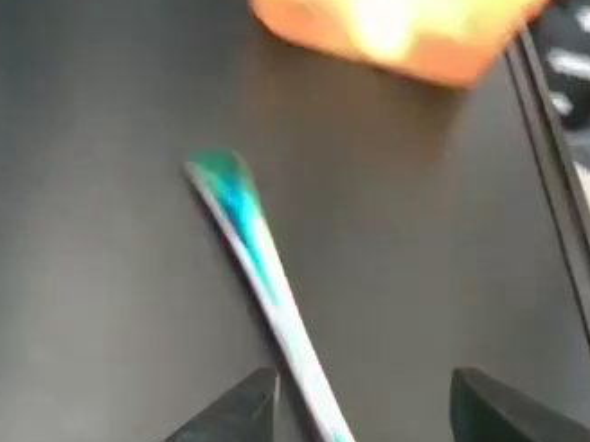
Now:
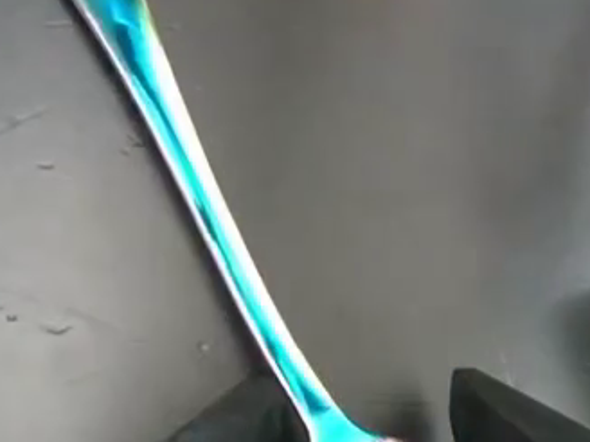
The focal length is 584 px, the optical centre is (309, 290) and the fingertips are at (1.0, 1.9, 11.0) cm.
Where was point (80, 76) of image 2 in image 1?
[193, 238]
